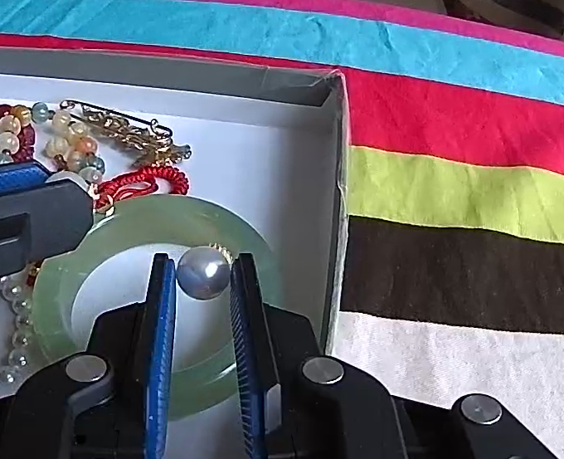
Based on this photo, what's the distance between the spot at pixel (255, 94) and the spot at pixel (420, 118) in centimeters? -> 8.5
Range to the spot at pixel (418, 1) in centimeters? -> 66.1
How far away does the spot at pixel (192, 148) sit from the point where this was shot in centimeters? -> 21.2
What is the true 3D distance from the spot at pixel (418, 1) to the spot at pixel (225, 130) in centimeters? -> 56.6
